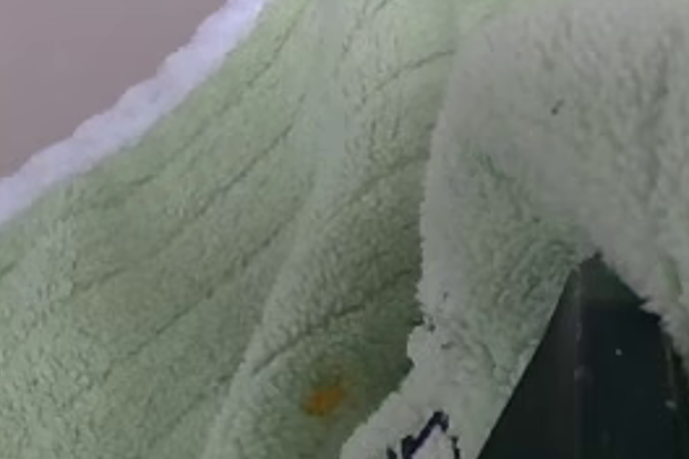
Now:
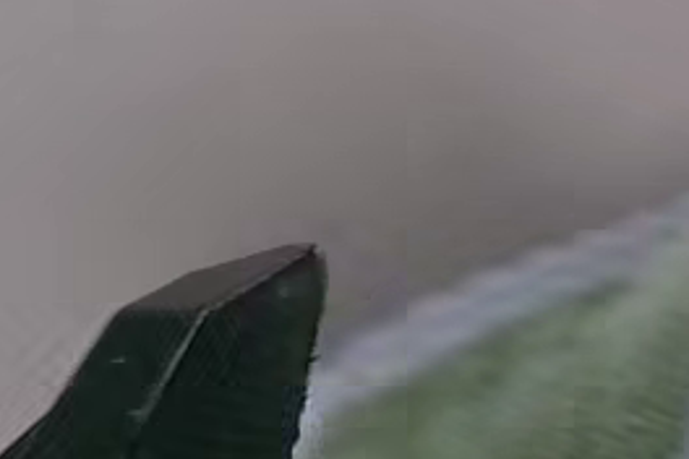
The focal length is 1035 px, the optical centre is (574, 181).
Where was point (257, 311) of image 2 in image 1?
on the gripper
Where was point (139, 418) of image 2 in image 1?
on the gripper
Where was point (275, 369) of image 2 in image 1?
on the gripper
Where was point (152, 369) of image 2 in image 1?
on the gripper
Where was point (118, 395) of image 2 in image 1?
on the gripper
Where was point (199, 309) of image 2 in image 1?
on the gripper
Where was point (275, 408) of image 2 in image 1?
on the gripper
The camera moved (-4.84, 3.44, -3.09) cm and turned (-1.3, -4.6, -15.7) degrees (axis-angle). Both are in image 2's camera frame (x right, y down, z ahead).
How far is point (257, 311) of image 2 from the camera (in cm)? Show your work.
In image 1: it moves with the camera, so can't triangulate
Depth by eye: about 8.5 cm
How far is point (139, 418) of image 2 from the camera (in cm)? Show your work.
In image 1: it moves with the camera, so can't triangulate
Depth by eye: about 6.5 cm
